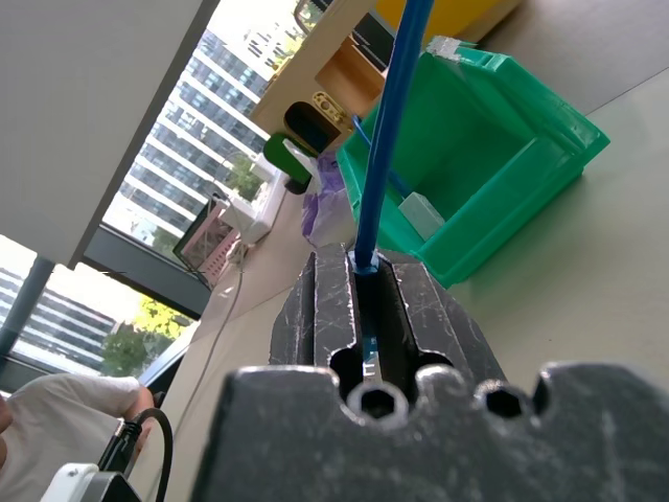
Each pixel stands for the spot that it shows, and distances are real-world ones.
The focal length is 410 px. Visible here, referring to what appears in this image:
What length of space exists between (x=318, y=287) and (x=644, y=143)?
0.214 metres

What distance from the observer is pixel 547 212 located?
23.5 cm

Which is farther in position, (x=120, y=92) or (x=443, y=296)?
(x=120, y=92)

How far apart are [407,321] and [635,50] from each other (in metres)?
0.273

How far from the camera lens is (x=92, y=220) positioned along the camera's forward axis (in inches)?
36.43

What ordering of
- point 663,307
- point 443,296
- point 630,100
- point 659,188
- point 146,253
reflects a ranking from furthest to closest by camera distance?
point 146,253
point 630,100
point 659,188
point 663,307
point 443,296

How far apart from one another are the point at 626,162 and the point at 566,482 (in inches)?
8.77

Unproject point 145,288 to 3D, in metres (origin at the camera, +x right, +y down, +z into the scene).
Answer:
(-0.471, 0.097, 1.096)

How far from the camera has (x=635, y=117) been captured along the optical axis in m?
0.217

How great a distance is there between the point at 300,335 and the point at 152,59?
0.764 meters

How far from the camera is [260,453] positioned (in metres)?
0.041

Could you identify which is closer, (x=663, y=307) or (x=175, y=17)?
(x=663, y=307)

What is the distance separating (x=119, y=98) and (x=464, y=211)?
2.368 feet

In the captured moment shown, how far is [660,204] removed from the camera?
0.181 metres

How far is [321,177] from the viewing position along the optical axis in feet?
1.327

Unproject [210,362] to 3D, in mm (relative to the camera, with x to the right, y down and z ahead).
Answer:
(-167, 163, 609)

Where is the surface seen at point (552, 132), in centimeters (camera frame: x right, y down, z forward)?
(11.2, -5.8, 20.1)

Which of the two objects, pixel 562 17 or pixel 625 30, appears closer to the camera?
pixel 625 30

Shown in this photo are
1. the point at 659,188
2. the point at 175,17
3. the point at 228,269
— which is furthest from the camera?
the point at 228,269

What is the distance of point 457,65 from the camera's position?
0.871ft

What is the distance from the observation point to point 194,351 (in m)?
0.727

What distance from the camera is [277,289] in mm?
525

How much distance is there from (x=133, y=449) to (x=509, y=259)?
0.229 m
